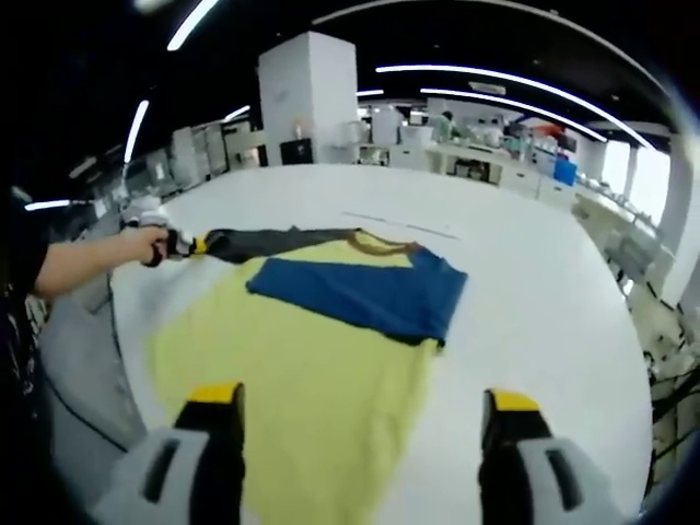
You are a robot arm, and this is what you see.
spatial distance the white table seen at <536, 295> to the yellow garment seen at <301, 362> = 34.4 cm.
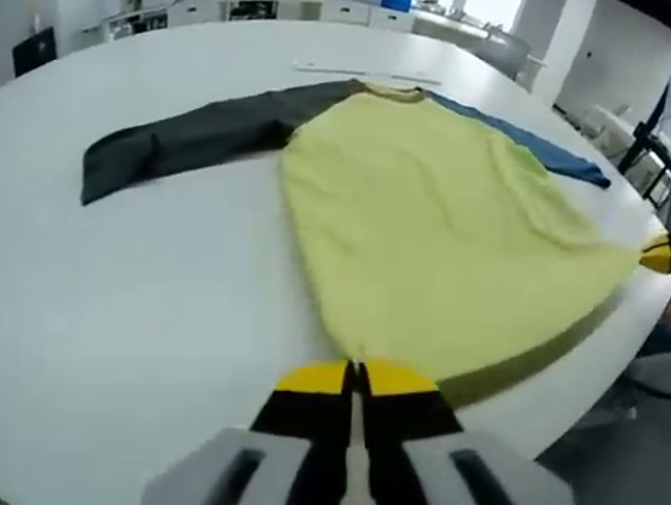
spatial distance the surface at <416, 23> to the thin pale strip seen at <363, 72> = 251.4 cm.
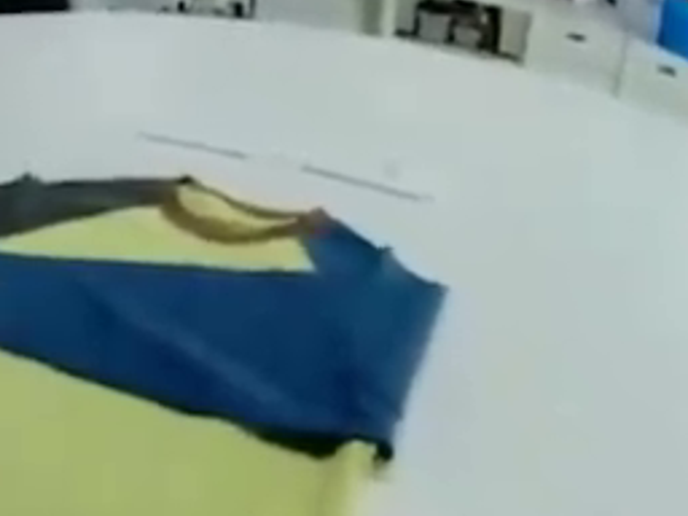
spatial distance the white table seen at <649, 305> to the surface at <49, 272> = 43.6 cm.
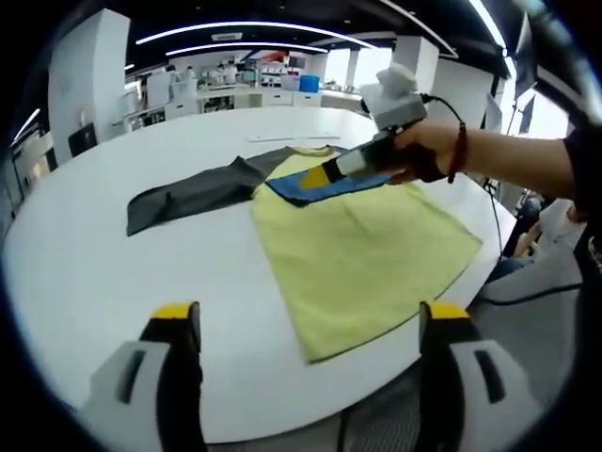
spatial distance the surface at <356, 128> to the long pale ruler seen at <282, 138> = 40.4 cm.
